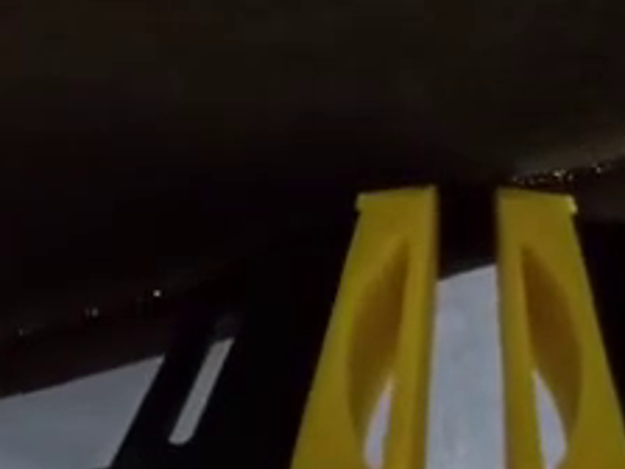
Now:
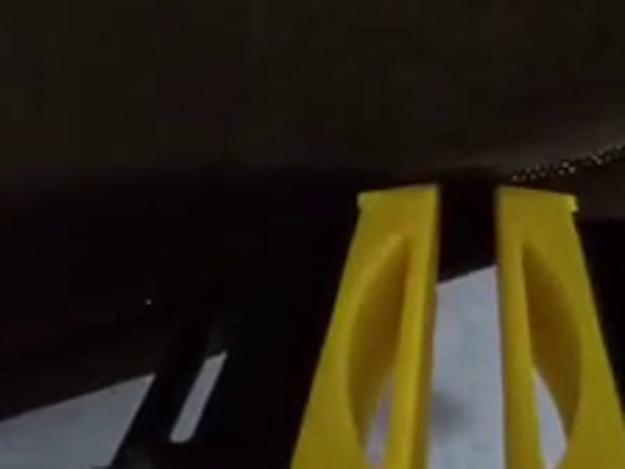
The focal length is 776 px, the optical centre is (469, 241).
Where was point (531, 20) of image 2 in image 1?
[534, 29]
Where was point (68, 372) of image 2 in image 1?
[83, 351]
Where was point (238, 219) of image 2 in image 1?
[242, 215]
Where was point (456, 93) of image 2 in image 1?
[456, 100]
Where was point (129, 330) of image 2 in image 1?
[139, 317]
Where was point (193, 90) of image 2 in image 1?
[193, 93]
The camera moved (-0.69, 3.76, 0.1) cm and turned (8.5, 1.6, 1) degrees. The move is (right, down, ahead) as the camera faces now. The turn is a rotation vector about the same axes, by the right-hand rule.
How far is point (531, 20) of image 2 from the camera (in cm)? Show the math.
In image 1: (534, 29)
Lens distortion: small
With the camera's turn undone = (534, 29) rotated by (-8.5, -1.6, -1) degrees = (508, 148)
Parallax in y = 148 - 20 = 128 px
Pixels from centre = 148 - 241 = -93 px
Depth = (focal length * move down - pixels from centre * move ahead) / parallax = (776 * 3.76 - (-93) * 0.1) / 128 = (2917.76 - (-9.3)) / 128 = 2927.06 / 128 = 22.9 cm
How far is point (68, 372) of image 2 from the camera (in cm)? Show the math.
In image 1: (83, 351)
Lens distortion: too large to triangulate
Depth ~ 26.6 cm
